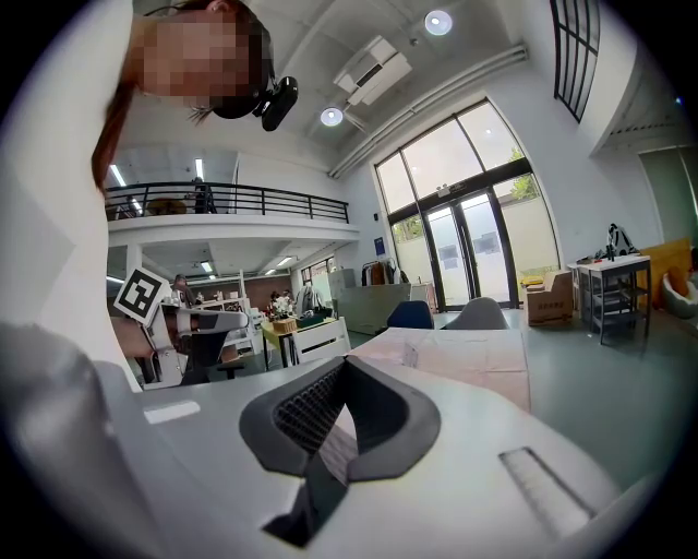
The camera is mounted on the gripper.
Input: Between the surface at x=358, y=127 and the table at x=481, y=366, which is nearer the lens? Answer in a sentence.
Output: Checking the table at x=481, y=366 against the surface at x=358, y=127, the one with less depth is the table at x=481, y=366.
